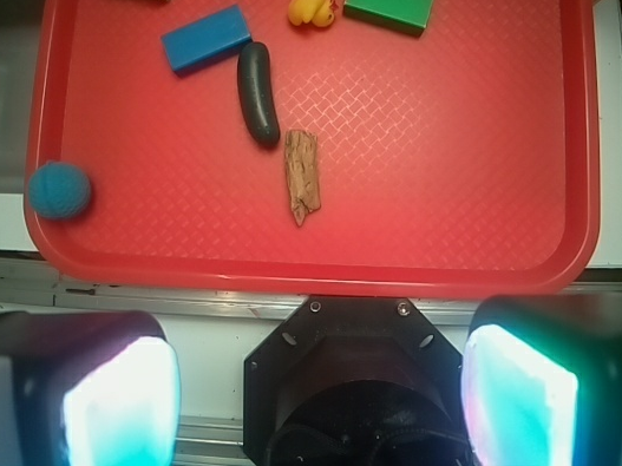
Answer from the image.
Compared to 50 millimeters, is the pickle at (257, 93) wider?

No

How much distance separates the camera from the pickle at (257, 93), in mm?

Roughly 279 millimeters

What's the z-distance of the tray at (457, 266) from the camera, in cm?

Roughly 28.8 centimeters

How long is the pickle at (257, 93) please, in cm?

Roughly 7.7 centimeters

